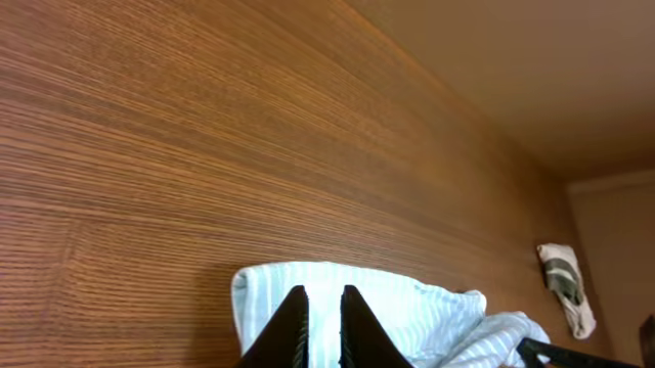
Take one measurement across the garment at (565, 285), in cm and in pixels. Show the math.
Actual size ≈ 15.0 cm
Edges: (553, 244), (582, 338)
Apparent size = sqrt((582 - 553)^2 + (338 - 244)^2) = 98 px
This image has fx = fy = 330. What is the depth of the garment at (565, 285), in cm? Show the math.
Depth = focal length * actual size / apparent size = 330 * 15.0 / 98 = 50.5 cm
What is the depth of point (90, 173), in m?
0.159
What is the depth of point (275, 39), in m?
0.273
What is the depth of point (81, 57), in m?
0.172
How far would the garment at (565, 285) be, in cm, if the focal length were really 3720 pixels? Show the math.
Depth = focal length * actual size / apparent size = 3720 * 15.0 / 98 = 569.4 cm
